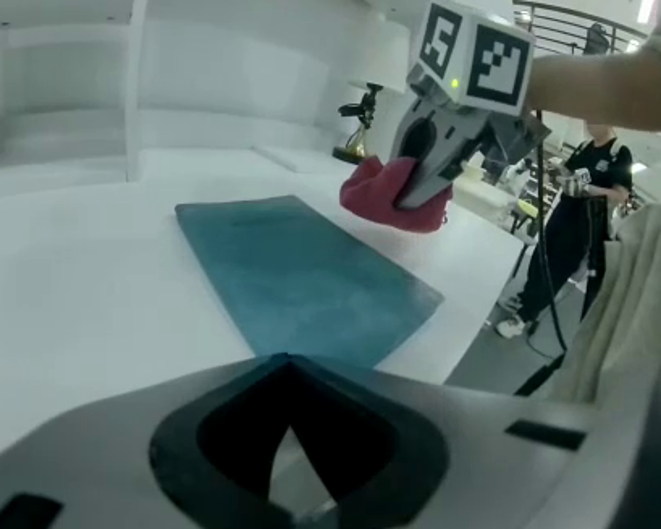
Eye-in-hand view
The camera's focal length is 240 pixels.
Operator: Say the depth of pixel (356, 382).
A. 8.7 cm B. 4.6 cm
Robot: A. 8.7 cm
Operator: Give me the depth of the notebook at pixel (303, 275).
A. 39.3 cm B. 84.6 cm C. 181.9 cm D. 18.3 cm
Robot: D. 18.3 cm
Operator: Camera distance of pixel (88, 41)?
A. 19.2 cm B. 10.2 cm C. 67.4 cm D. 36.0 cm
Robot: A. 19.2 cm
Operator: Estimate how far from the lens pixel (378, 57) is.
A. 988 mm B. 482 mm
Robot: B. 482 mm
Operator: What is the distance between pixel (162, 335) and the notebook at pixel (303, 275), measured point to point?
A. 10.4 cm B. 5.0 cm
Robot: A. 10.4 cm
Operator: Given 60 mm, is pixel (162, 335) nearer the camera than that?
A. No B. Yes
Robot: A. No
